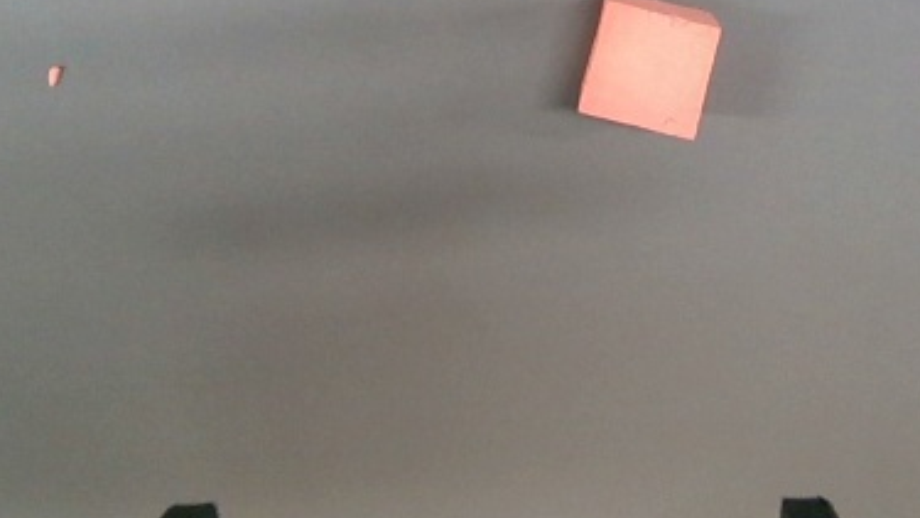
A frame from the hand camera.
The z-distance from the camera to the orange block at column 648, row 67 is 19 inches.
